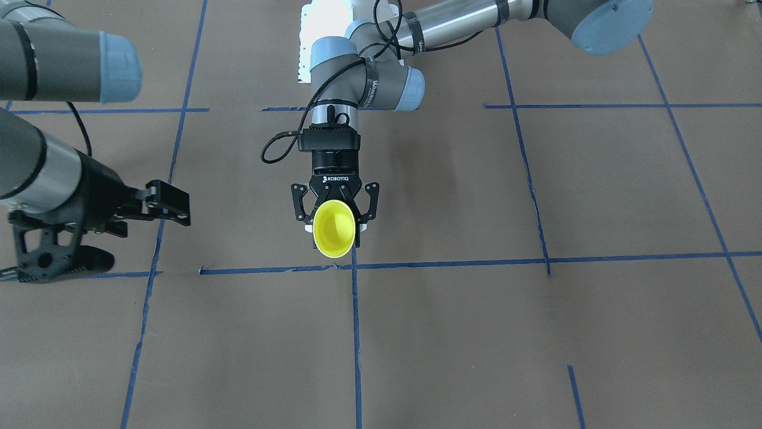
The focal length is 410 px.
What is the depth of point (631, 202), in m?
0.925
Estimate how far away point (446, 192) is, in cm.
91.6
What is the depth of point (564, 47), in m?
1.113
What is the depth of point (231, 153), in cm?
92.8
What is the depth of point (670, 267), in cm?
86.6
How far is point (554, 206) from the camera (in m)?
0.917
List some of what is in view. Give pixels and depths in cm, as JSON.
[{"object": "yellow paper cup", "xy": [333, 229], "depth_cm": 63.3}]
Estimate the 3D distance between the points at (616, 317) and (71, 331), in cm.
104.2
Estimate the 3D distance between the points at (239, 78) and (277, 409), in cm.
76.0
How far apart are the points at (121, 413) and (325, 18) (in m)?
0.918
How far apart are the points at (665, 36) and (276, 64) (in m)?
1.064
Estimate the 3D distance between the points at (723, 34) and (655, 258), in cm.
77.3
